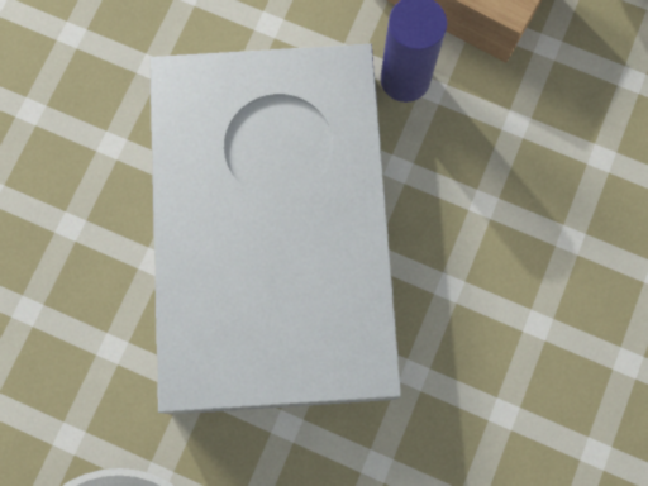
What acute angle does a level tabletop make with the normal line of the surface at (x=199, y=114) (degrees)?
90
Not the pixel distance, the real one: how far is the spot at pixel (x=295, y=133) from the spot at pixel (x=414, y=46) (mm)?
71
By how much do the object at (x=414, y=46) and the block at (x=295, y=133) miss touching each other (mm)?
6
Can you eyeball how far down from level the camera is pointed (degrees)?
78
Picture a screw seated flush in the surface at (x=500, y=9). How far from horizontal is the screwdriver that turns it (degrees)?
90
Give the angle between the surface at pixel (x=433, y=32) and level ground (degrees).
0
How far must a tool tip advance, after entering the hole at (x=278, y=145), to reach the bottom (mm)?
3
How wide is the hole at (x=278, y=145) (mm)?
53
